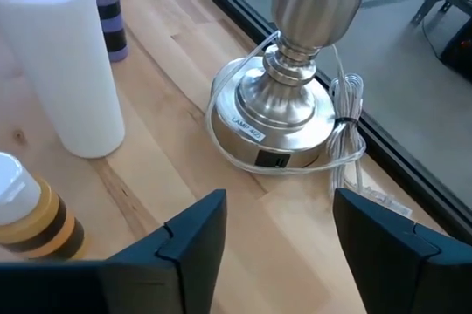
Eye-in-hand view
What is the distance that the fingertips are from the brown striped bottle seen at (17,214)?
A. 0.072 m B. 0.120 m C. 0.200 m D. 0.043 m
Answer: B
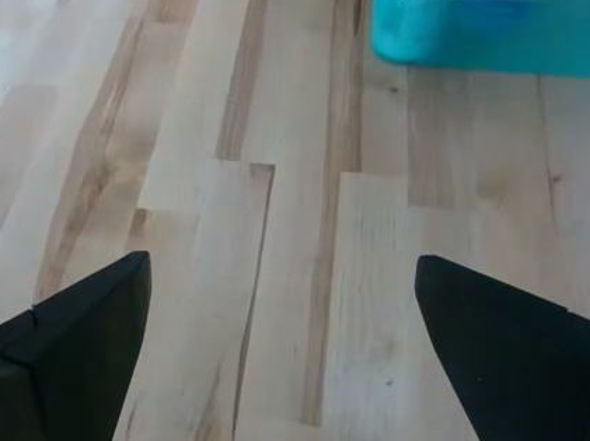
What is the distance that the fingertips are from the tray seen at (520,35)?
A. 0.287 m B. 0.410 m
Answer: A
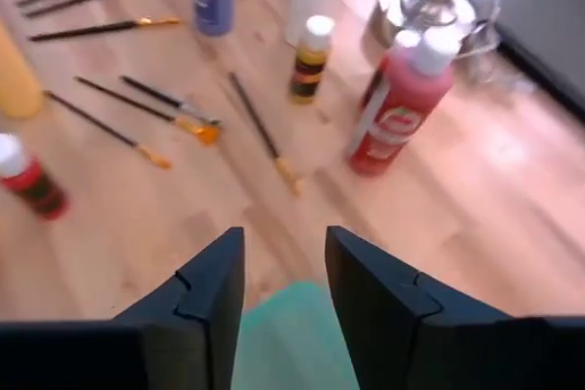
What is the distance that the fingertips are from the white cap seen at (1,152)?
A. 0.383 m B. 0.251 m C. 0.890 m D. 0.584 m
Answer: B
